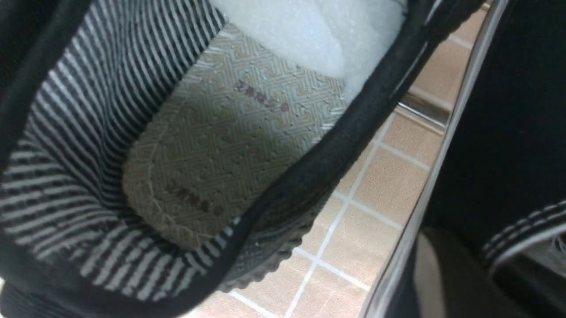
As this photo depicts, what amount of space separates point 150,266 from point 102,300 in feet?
0.04

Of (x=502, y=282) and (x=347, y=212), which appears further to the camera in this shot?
(x=347, y=212)

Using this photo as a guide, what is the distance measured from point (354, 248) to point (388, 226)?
2.2 centimetres

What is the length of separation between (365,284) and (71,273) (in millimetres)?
172

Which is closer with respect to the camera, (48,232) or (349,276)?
(48,232)

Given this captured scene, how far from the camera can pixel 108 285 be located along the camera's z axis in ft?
0.26

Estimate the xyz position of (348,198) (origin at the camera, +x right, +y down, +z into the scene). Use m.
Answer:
(0.032, 0.018, 0.226)

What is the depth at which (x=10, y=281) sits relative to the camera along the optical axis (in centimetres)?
7.6

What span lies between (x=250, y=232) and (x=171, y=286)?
0.02 metres

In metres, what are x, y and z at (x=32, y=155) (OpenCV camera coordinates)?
(-0.060, -0.003, 0.093)

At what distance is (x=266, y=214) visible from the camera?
9.1 cm

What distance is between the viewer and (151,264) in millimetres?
85

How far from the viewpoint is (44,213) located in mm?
86

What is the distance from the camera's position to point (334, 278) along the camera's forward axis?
0.22 meters

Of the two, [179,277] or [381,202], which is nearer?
[179,277]

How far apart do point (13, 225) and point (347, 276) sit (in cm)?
17.4

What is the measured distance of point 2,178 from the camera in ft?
0.28

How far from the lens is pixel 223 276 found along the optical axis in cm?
8.7

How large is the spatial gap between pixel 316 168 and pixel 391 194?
0.480 feet

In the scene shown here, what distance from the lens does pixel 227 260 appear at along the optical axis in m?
0.09

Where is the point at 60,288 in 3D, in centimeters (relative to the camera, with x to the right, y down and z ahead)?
(-4.3, 2.3, 7.5)
